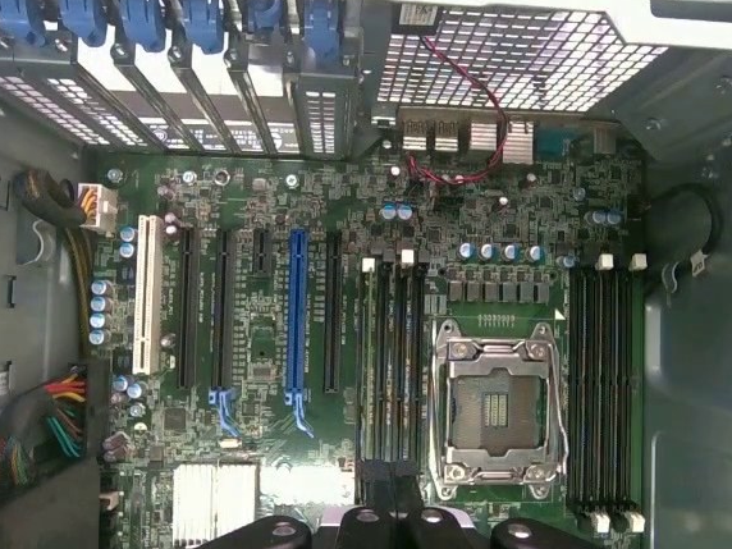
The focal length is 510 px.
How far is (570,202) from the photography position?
306 millimetres

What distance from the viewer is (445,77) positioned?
9.19 inches

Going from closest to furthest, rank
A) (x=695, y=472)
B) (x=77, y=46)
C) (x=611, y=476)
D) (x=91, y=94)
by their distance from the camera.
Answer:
(x=77, y=46) → (x=91, y=94) → (x=695, y=472) → (x=611, y=476)

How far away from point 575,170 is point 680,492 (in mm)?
191

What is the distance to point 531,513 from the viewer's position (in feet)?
0.957

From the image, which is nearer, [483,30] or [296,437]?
[483,30]

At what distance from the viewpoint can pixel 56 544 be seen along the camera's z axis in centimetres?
21.6

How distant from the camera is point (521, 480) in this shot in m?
0.287

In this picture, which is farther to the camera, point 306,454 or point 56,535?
point 306,454

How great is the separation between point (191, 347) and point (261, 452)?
7.2 centimetres

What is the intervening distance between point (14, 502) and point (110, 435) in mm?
88

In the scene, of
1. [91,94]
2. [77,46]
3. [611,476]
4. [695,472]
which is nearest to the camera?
[77,46]

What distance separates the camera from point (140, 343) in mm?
270

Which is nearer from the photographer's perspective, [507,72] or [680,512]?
[507,72]

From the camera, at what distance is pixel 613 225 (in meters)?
0.307

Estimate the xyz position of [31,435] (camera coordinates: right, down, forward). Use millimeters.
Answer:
(-161, 77, 236)

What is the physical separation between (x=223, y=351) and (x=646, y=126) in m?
0.248

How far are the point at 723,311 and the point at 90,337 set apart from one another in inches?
13.02

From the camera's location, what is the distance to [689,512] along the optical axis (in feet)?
0.859

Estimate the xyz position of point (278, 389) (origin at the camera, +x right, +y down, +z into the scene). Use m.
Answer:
(-0.050, 0.066, 0.287)

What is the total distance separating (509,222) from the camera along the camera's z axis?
0.303 m

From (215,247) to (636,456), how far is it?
10.93 inches

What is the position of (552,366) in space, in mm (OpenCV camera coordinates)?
(109, 54, 294)
